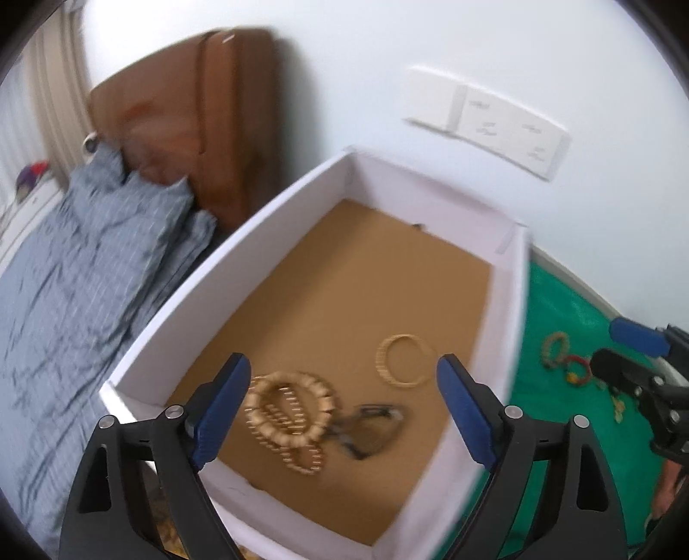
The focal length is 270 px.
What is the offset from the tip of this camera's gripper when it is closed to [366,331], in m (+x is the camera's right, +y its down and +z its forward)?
(0.031, 0.023, 0.189)

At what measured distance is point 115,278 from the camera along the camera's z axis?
584mm

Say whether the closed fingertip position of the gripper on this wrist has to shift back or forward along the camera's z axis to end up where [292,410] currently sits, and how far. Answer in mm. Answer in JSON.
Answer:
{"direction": "forward", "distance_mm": 129}

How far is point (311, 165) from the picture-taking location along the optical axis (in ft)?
1.80

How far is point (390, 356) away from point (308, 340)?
99mm

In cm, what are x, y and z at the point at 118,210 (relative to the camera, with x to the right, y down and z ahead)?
(-78.2, -26.1, 66.4)

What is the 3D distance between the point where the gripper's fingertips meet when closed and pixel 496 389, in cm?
15.7

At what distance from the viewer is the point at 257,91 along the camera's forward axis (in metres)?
0.37

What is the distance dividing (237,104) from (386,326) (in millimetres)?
427

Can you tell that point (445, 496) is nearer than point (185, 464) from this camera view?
No

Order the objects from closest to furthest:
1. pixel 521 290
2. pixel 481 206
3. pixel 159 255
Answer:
pixel 521 290, pixel 481 206, pixel 159 255

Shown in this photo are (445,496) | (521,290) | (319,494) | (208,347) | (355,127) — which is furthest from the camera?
(355,127)

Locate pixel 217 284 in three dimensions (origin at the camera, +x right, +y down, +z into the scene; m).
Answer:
(-0.133, 0.000, 0.265)

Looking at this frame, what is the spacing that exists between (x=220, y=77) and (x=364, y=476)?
60.5 centimetres

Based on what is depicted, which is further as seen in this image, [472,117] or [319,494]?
[472,117]

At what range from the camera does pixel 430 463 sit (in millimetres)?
230

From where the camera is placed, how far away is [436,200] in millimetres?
379

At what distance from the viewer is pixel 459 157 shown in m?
0.36

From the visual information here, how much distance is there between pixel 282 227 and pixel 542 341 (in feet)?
1.37

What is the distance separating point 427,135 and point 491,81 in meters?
0.15

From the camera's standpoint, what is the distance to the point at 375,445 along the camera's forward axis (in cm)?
24.3

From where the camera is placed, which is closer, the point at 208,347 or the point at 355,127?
the point at 208,347

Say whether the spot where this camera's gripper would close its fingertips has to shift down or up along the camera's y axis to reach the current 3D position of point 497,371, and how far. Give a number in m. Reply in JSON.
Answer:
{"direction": "down", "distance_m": 0.045}

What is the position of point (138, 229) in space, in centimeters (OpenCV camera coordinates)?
(-59.3, -16.2, 60.5)

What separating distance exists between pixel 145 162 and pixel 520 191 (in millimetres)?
1133

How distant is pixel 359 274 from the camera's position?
369 mm

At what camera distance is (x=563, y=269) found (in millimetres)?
354
